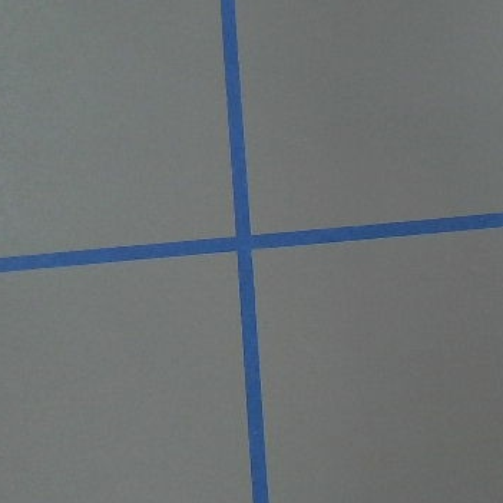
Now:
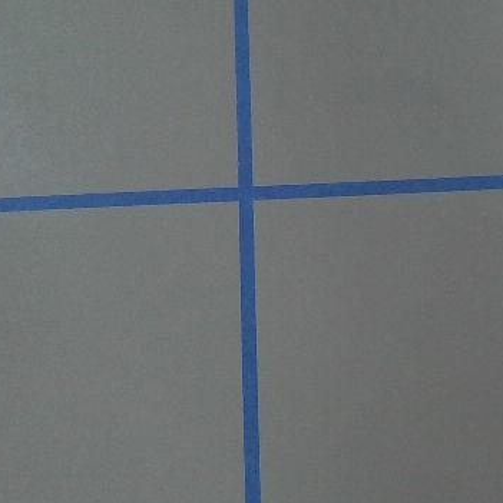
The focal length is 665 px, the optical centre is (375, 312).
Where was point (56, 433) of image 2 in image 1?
[60, 500]
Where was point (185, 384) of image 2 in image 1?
[190, 444]
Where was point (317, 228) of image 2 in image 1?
[319, 276]
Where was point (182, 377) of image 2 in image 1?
[187, 436]
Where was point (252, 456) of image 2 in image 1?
out of view
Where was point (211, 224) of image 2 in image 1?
[209, 276]
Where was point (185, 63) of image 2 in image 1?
[176, 111]
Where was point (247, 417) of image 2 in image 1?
[255, 475]
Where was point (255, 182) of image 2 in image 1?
[253, 231]
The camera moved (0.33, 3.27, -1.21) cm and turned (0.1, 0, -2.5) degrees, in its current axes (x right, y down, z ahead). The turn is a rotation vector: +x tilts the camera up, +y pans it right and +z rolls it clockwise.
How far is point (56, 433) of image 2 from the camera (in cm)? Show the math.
In image 1: (60, 500)
Lens distortion: small
Without the rotation = (60, 500) rotated by (-0.1, 0, 2.5) degrees = (52, 487)
Parallax in y = 487 - 433 = 54 px
Pixels from centre = 487 - 312 = 175 px
Depth = (focal length × move down - pixels from centre × move ahead) / parallax = (665 × 3.27 - 175 × (-1.21)) / 54 = (2174.55 - (-211.75)) / 54 = 2386.3 / 54 = 44.2 cm
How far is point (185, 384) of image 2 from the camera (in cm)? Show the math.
In image 1: (190, 444)
Lens distortion: small
Without the rotation = (190, 444) rotated by (-0.1, 0, 2.5) degrees = (184, 437)
Parallax in y = 437 - 384 = 53 px
Pixels from centre = 437 - 312 = 125 px
Depth = (focal length × move down - pixels from centre × move ahead) / parallax = (665 × 3.27 - 125 × (-1.21)) / 53 = (2174.55 - (-151.25)) / 53 = 2325.8 / 53 = 43.9 cm
